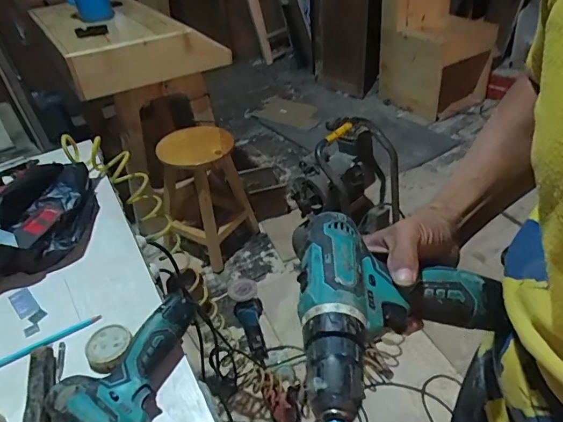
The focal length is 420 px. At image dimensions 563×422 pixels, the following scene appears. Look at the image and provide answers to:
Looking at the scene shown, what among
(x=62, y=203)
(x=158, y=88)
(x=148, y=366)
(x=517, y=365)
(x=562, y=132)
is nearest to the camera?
(x=562, y=132)

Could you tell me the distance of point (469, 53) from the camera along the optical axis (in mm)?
2551

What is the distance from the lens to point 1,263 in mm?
659

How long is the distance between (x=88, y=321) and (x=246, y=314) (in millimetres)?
940

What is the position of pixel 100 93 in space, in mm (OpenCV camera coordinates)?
(-655, -426, 1520)

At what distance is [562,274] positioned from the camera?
0.868ft

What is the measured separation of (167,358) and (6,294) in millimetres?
317

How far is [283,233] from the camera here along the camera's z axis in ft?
6.434

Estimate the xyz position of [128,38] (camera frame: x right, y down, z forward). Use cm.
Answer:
(-52.4, -59.2, 144.3)

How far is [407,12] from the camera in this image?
2534mm

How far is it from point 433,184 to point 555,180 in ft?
6.091

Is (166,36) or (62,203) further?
(166,36)

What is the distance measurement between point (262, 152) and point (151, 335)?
194.8cm

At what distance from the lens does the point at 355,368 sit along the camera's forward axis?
268 millimetres

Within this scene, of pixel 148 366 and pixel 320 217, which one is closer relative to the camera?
pixel 320 217

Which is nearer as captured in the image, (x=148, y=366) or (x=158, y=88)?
(x=148, y=366)

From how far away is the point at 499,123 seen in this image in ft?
1.403

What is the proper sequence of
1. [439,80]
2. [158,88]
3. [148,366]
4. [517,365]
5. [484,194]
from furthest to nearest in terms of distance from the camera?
1. [439,80]
2. [158,88]
3. [148,366]
4. [484,194]
5. [517,365]

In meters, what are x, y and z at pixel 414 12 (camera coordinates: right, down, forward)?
(0.803, -1.202, 2.540)

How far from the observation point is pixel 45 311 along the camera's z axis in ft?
2.077

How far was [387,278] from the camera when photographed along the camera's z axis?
35.1 cm

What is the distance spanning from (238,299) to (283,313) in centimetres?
17.2

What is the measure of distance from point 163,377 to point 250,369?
821 mm
